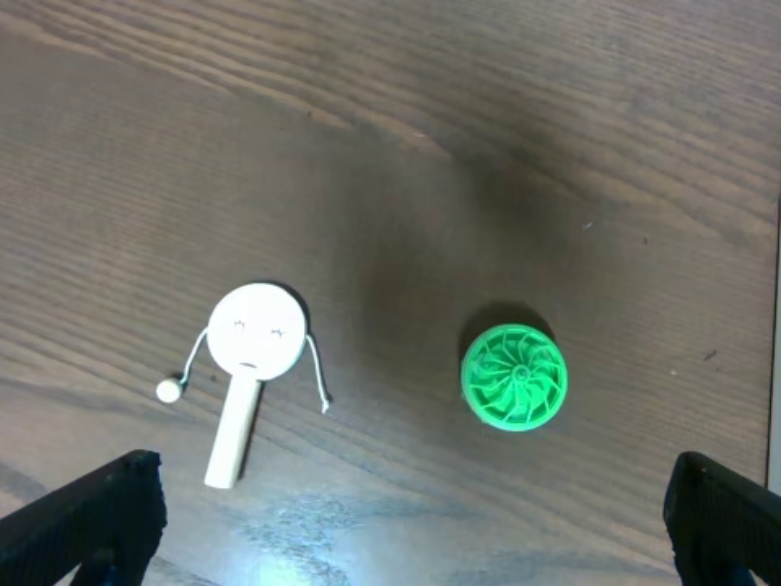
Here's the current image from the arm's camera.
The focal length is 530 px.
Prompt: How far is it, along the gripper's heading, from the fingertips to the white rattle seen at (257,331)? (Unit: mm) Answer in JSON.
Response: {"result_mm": 165}

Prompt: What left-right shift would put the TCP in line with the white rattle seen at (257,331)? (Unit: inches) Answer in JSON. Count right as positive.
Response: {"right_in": -3.0}

